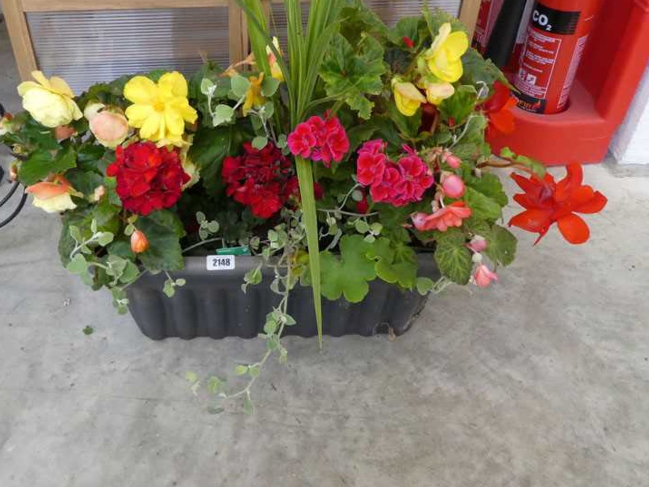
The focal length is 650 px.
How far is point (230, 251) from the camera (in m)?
0.950
